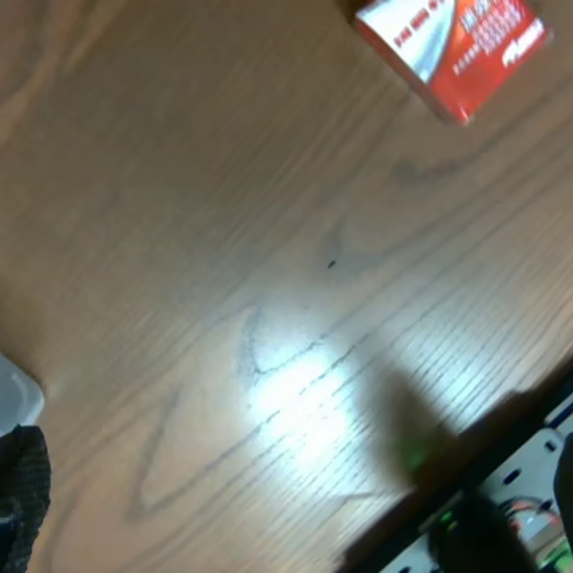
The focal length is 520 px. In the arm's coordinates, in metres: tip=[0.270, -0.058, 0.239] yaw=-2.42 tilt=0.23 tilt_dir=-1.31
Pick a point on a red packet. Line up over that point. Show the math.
Red packet: at (456, 45)
Where the gripper would land: (263, 253)
Gap right in the picture ~ 0.106 m
Gap up in the picture ~ 0.122 m
Picture right, in the arm's axes = (cos(yaw), sin(yaw)) = (cos(-2.42), sin(-2.42)) = (-0.751, -0.661)
Picture up, in the arm's axes = (-sin(yaw), cos(yaw)) = (0.661, -0.751)
Move = gap right * picture right + gap up * picture up = 0.106 * (-0.751, -0.661) + 0.122 * (0.661, -0.751) = (0.001, -0.162) m
New position = tip + move = (0.270, -0.058) + (0.001, -0.162) = (0.271, -0.220) m
Distance to move = sqrt(0.001**2 + (-0.162)**2) = 0.162 m
Lined up before the move (within 0.02 m)? 0.162 >= 0.02, so no
